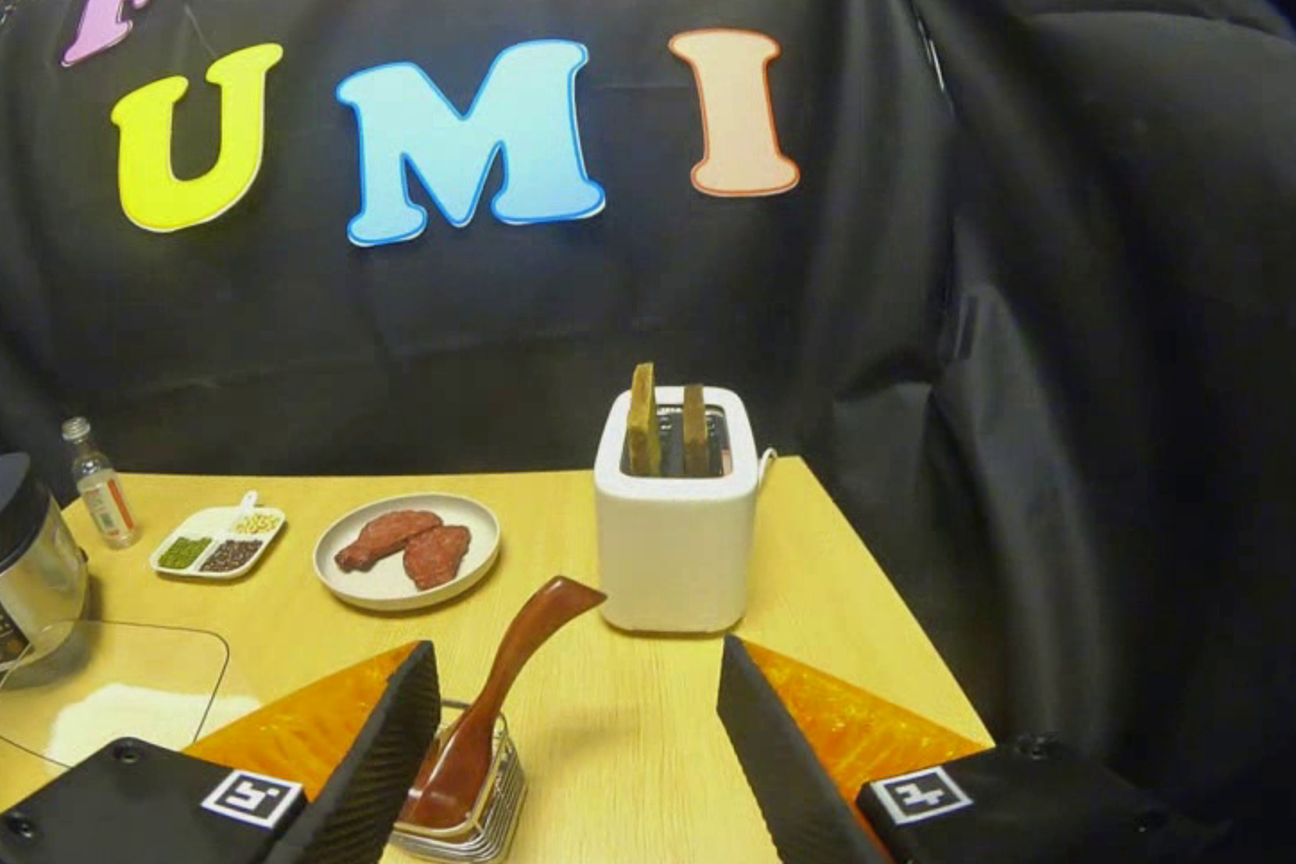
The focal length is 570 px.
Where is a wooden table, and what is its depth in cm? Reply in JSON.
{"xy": [665, 814], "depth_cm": 24.8}
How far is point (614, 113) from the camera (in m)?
0.685
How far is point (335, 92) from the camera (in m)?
0.637
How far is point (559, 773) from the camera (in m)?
0.289
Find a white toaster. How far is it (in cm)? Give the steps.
Pixel: (677, 528)
Edge pixels: (595, 493), (755, 517)
Size in pixels = √((755 − 595)² + (517 − 493)²) = 162 px
Real size ≈ 11.2 cm
Depth = focal length × real size / size in pixels = 570 × 11.2 / 162 = 39.4 cm
